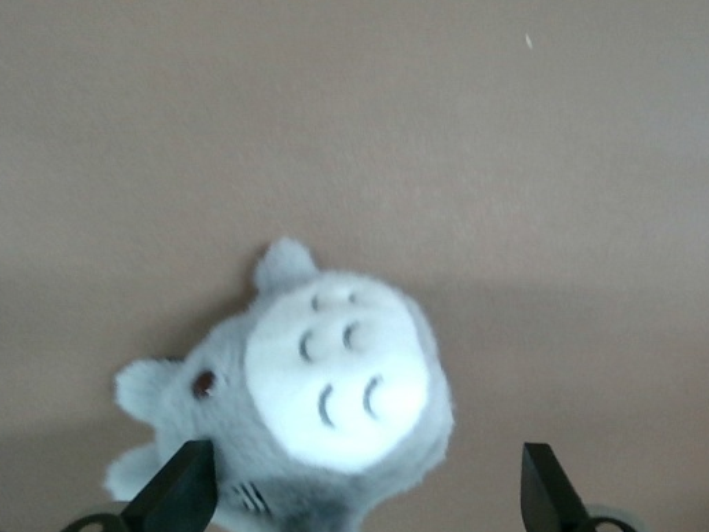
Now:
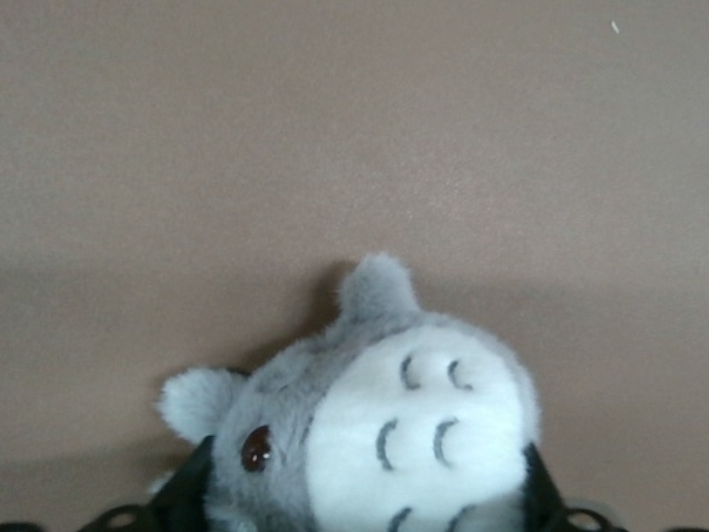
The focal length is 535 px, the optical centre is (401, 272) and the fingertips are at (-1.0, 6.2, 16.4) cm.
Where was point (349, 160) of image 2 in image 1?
[291, 157]
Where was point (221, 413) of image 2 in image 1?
[167, 384]
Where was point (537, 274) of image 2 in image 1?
[460, 254]
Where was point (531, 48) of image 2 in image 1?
[451, 60]
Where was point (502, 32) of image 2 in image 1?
[425, 46]
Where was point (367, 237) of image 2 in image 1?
[308, 222]
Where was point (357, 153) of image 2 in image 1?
[298, 151]
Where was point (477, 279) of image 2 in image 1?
[405, 259]
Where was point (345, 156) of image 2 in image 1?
[288, 153]
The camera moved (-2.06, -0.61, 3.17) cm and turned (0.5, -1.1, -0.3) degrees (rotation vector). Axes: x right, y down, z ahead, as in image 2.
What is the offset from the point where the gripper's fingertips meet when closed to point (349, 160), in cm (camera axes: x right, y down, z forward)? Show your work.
Same point in image 1: (291, 157)
Lens distortion: small
Corrected for the turn = (291, 157) rotated by (-0.5, 1.1, 0.3) degrees = (302, 162)
Disparity in x = 302 − 349 = -47 px
Pixels from centre = 302 − 401 = -99 px
Depth = (focal length × move right − pixels from centre × move ahead) ÷ disparity = (535 × (-2.06) − (-99) × 3.17) ÷ (-47) = (-1102.1 − (-313.83)) ÷ (-47) = -788.27 ÷ (-47) = 16.8 cm
Right of the camera = (x − centre x) × depth ÷ focal length = (349 − 401) × 16.8 ÷ 535 = -1.6 cm
Down from the camera = (y − centre y) × depth ÷ focal length = (160 − 272) × 16.8 ÷ 535 = -3.5 cm
From the fingertips = (right, down, depth) − fingertips = (-1.6, -3.5, 16.8) − (-1.0, 6.2, 16.4) = (-0.6, -9.7, 0.4) cm
Between the fingers? no
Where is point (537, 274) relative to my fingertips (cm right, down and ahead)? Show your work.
Same point in image 1: (460, 254)
Lens distortion: small
Corrected for the turn = (460, 254) rotated by (-0.5, 1.1, 0.3) degrees = (470, 259)
Disparity in x = 470 − 537 = -67 px
Pixels from centre = 470 − 401 = 69 px
Depth = (focal length × move right − pixels from centre × move ahead) ÷ disparity = (535 × (-2.06) − 69 × 3.17) ÷ (-67) = (-1102.1 − 218.73) ÷ (-67) = -1320.83 ÷ (-67) = 19.7 cm
Right of the camera = (x − centre x) × depth ÷ focal length = (537 − 401) × 19.7 ÷ 535 = 5.0 cm
Down from the camera = (y − centre y) × depth ÷ focal length = (274 − 272) × 19.7 ÷ 535 = 0.1 cm
From the fingertips = (right, down, depth) − fingertips = (5.0, 0.1, 19.7) − (-1.0, 6.2, 16.4) = (6.0, -6.1, 3.3) cm
Between the fingers? no
